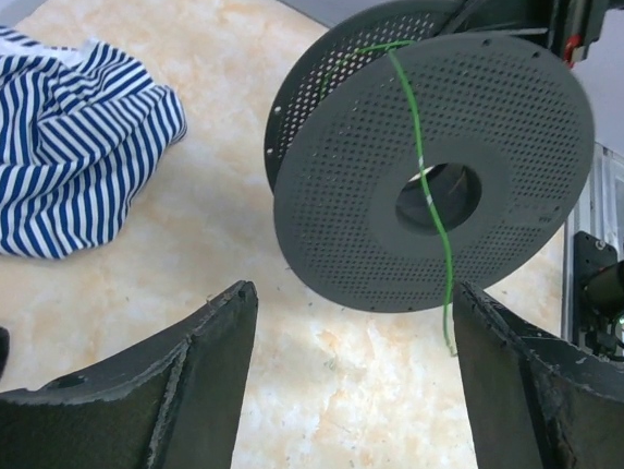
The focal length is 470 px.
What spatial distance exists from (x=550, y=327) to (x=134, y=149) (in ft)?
1.662

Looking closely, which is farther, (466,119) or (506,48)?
(466,119)

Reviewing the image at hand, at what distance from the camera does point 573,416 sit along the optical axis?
6.3 cm

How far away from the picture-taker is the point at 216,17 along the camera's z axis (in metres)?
0.614

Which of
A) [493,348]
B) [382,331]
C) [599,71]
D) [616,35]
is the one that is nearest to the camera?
[493,348]

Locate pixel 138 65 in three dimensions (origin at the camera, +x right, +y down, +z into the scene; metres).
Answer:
(-0.174, -0.171, 0.491)

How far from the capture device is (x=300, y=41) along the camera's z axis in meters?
0.643

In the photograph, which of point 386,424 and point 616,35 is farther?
point 616,35

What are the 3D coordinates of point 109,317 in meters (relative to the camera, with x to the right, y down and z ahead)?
(-0.169, 0.070, 0.412)

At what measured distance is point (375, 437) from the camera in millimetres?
431

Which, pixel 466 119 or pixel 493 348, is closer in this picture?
pixel 493 348

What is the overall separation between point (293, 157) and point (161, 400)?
0.576 feet

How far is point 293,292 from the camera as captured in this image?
0.473 metres

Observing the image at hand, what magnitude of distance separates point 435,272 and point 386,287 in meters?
0.035

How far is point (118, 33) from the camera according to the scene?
553mm

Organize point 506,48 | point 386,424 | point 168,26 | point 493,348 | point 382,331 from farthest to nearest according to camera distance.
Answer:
1. point 168,26
2. point 382,331
3. point 386,424
4. point 506,48
5. point 493,348

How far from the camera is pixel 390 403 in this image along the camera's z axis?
0.450m

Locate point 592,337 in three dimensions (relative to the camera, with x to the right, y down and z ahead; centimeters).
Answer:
(34.6, 12.7, 54.8)

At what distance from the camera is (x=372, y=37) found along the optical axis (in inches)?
10.74

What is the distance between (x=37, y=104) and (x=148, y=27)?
19.5cm

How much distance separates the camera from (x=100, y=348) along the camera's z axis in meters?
0.400

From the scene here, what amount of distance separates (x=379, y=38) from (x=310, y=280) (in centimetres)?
15.3

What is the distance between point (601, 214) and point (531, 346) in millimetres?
713
